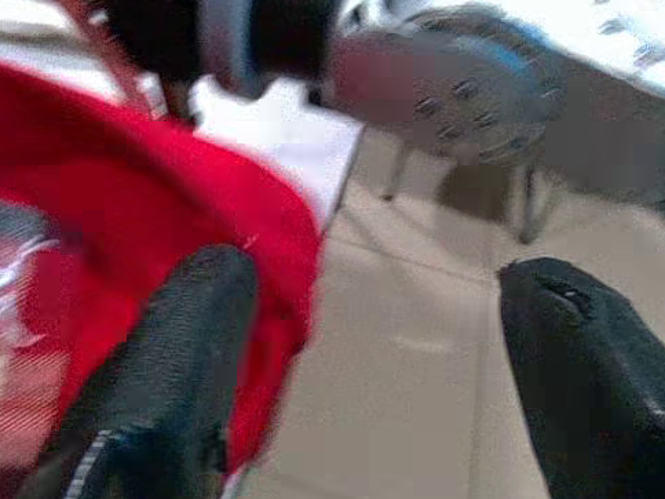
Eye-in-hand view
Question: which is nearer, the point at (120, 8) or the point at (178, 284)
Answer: point at (178, 284)

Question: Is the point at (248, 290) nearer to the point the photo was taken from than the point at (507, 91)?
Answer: Yes.

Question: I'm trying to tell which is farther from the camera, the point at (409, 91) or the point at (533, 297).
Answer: point at (409, 91)

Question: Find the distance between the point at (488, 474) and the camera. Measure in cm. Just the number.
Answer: 88.4

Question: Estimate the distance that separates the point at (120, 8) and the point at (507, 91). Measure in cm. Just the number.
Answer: 10.6

